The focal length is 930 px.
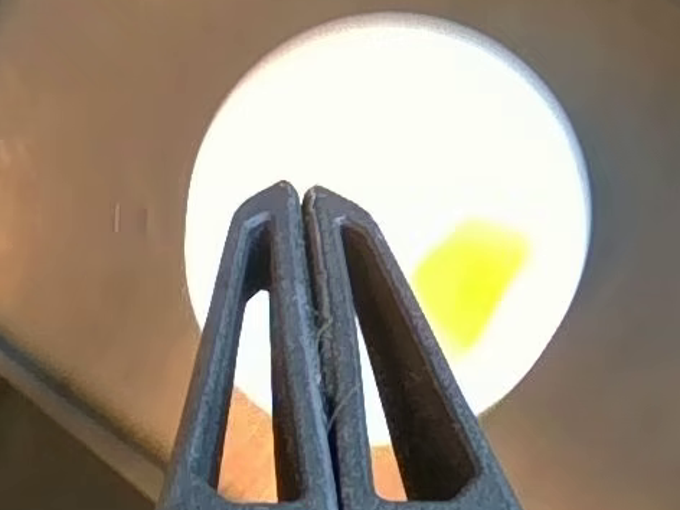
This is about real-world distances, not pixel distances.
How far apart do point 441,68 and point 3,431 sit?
0.724ft

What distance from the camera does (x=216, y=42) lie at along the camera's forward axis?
1.117 feet

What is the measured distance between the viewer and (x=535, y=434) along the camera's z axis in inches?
12.52

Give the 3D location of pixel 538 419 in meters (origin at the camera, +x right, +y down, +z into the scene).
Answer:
(0.064, 0.055, 0.318)

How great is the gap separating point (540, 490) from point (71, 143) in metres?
0.214

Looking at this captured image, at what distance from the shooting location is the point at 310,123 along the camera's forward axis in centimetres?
31.7

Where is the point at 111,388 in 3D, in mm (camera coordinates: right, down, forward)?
(-89, 51, 349)

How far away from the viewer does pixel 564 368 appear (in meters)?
0.315

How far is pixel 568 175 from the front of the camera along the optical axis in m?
0.309

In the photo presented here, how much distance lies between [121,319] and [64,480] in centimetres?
7.0

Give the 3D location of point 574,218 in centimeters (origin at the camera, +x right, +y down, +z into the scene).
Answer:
(7.4, -1.2, 31.0)

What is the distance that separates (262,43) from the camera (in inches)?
13.27

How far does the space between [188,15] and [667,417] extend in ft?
0.711

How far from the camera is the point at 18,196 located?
359mm

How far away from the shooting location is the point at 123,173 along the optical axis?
0.349 m

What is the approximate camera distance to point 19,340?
358 millimetres

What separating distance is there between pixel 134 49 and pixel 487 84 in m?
0.134

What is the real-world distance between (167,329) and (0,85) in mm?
122
